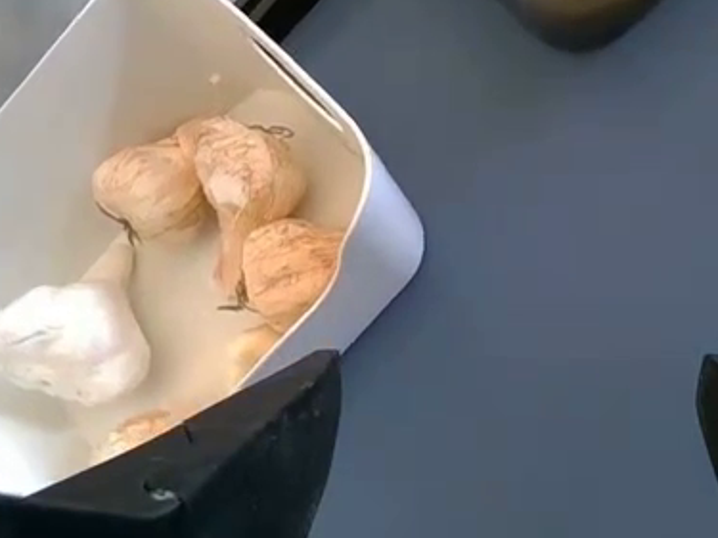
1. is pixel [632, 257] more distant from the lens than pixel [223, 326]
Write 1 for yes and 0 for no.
0
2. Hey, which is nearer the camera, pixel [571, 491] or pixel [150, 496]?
pixel [150, 496]
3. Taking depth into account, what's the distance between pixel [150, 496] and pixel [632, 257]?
19.9 centimetres
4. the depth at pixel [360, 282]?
22.2 centimetres
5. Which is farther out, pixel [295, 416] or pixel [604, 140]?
pixel [604, 140]
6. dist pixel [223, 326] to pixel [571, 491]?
16.0 centimetres
